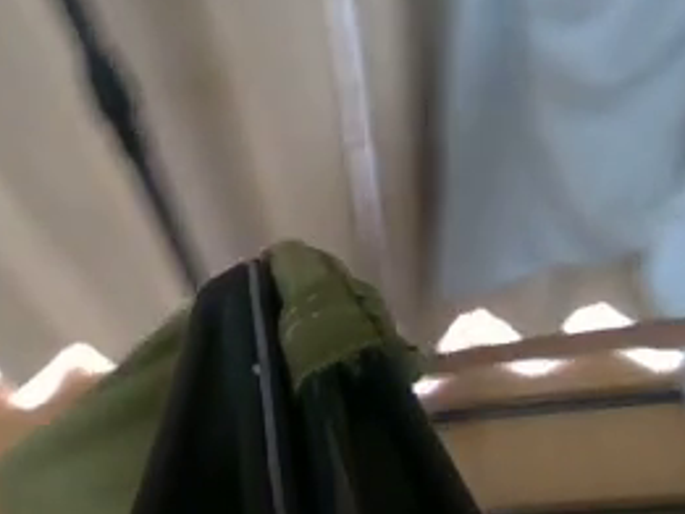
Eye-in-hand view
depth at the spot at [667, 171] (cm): 71
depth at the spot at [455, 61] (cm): 84
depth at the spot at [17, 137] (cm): 91
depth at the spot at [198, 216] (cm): 105
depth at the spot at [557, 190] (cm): 83
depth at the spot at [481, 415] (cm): 131
